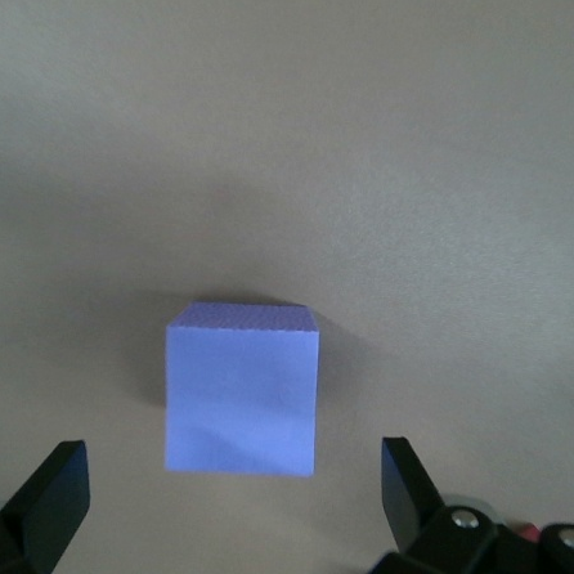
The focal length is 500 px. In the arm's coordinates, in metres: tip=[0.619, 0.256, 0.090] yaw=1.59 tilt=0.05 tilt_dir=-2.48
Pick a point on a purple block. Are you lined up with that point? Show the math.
Purple block: pixel (241, 358)
Spot straight below the gripper: (241, 415)
Error right in the image ≈ 0.000 m
Error up in the image ≈ 0.022 m
Image right, in the arm's axes = (cos(yaw), sin(yaw)) = (cos(1.59), sin(1.59)) = (-0.019, 1.000)
Image up, in the arm's axes = (-sin(yaw), cos(yaw)) = (-1.000, -0.019)
Move = error right × image right + error up × image up = 0.000 × (-0.019, 1.000) + 0.022 × (-1.000, -0.019) = (-0.022, 0.000) m
New position = tip + move = (0.619, 0.256) + (-0.022, 0.000) = (0.597, 0.256) m
Length of the move = √((-0.022)² + 0.000²) = 0.022 m
Lined up (within 0.02 m)? 0.022 ≥ 0.02, so no
